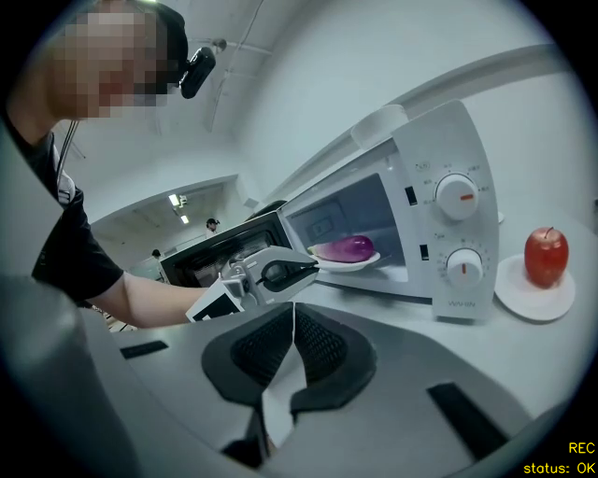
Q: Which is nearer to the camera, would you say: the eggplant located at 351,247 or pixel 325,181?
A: The eggplant located at 351,247
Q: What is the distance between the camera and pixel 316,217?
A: 50.3 centimeters
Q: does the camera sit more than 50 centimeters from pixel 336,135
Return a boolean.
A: True
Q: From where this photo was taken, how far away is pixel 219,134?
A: 218.2 centimeters
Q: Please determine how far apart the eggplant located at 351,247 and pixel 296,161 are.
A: 161.6 centimeters
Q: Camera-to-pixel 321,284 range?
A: 40.3 centimeters
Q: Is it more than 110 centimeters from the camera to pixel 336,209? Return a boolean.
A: False
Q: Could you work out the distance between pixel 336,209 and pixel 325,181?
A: 32.4 centimeters
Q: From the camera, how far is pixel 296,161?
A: 154.9 centimeters
